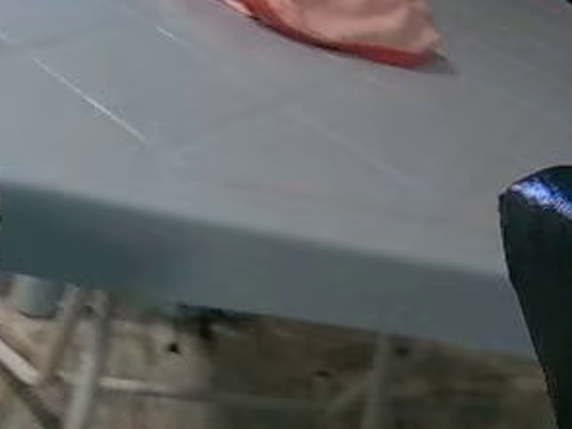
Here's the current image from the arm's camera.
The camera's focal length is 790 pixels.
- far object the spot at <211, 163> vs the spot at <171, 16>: the spot at <171, 16>
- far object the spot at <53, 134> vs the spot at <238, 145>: the spot at <238, 145>
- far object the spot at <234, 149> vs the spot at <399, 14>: the spot at <399, 14>
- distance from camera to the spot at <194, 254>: 11 in
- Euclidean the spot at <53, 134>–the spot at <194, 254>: 3 in
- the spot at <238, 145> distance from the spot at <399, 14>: 10 in
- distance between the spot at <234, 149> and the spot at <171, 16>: 7 in
